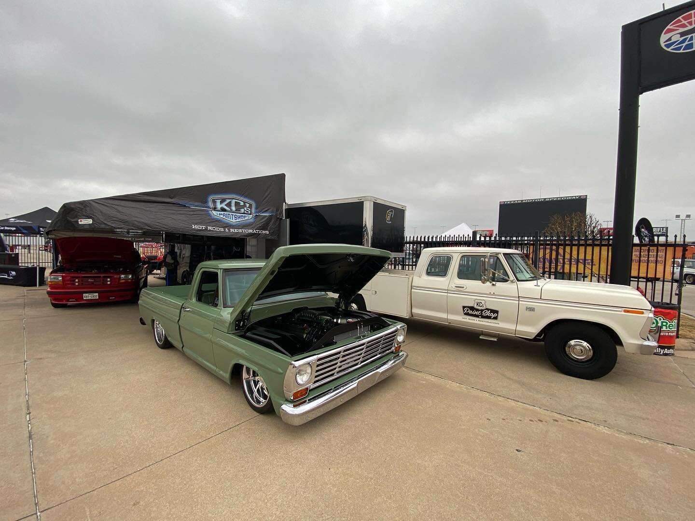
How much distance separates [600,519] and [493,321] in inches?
122

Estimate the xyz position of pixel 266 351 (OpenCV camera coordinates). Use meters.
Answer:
(-0.76, 0.84, 2.69)

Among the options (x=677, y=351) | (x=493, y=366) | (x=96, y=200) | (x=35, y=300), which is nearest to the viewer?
(x=493, y=366)

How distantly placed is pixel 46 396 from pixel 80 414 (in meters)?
0.81

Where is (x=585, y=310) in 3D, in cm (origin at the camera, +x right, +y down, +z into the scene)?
(334, 71, 407)

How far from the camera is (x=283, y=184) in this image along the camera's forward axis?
9352 mm

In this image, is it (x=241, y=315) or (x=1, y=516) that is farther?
(x=241, y=315)

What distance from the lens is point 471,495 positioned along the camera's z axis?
211 centimetres

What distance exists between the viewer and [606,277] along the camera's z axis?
7203 mm

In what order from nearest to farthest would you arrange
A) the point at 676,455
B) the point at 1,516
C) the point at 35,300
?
1. the point at 1,516
2. the point at 676,455
3. the point at 35,300

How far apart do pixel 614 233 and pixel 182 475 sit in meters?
8.08

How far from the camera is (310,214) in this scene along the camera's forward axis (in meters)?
8.90

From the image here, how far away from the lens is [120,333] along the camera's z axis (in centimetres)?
590

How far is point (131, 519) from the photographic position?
1.87m

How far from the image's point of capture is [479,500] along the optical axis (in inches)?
81.4

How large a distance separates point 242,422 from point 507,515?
2369 mm

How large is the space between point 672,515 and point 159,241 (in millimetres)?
14454

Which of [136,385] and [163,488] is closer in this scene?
[163,488]

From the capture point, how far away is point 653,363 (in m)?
4.78

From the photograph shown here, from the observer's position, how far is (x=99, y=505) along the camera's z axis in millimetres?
1974

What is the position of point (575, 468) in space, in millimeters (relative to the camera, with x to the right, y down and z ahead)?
(1883, 1719, 2396)

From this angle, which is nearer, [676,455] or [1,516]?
[1,516]

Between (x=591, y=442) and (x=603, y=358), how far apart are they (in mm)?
1728
